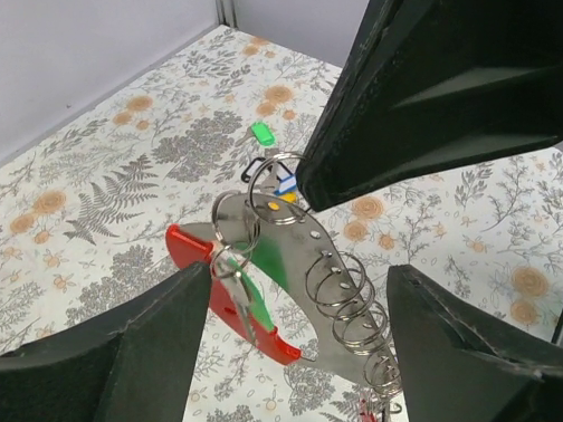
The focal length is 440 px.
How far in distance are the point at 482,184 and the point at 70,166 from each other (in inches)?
22.09

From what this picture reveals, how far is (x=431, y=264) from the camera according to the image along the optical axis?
1.592 feet

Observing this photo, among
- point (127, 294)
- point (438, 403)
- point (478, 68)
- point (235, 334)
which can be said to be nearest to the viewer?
point (438, 403)

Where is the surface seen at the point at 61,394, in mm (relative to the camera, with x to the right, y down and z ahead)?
(-31, 26, 62)

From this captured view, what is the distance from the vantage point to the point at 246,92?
710mm

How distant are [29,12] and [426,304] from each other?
68.6 centimetres

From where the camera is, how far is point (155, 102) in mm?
704

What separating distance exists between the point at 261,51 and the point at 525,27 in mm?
719

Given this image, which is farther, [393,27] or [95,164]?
[95,164]

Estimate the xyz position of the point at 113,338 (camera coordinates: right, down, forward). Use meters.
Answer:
(-0.031, 0.024, 0.082)

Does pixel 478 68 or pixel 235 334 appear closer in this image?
pixel 478 68

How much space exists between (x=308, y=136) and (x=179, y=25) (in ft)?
1.233

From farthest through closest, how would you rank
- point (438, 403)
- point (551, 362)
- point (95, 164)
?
point (95, 164), point (438, 403), point (551, 362)

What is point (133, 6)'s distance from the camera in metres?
0.724

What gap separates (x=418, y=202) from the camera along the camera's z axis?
0.543 metres

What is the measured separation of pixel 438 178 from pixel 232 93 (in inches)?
13.84

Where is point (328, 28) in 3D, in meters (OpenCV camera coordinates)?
(0.085, -0.322, 0.767)

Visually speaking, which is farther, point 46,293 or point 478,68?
point 46,293

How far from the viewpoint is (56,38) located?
64.7cm

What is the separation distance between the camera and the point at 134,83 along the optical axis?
2.433ft

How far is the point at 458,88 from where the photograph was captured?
115 mm

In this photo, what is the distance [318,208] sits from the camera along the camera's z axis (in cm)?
13.5

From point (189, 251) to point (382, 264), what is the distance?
34.6 centimetres
